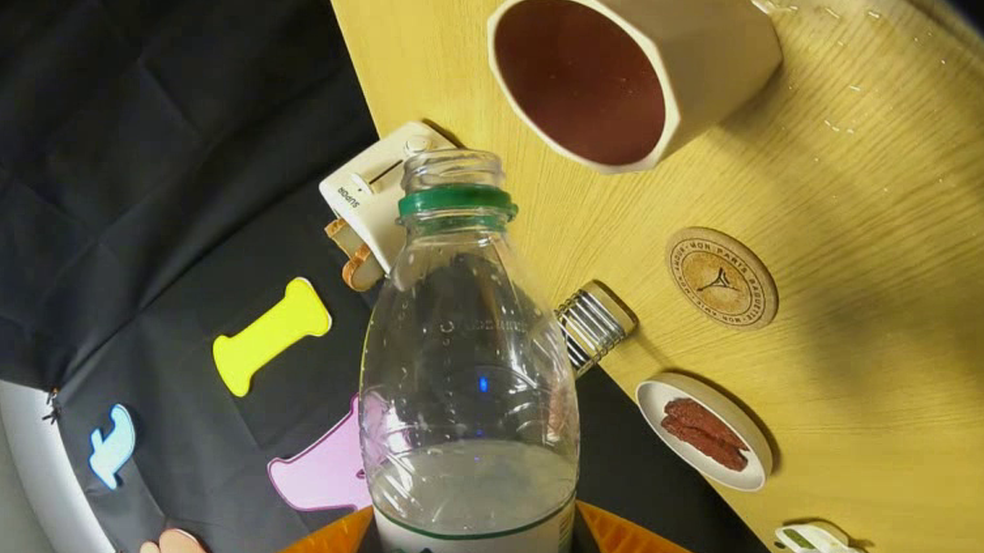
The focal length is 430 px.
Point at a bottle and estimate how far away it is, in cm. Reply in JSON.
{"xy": [465, 375], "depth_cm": 9.9}
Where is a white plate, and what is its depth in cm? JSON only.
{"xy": [668, 386], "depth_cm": 43.0}
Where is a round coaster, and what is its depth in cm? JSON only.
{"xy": [720, 277], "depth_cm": 26.3}
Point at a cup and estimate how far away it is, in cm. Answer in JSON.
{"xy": [680, 46], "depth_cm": 7.1}
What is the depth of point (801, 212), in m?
0.166
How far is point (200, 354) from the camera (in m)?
0.830
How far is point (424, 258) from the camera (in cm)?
10.5
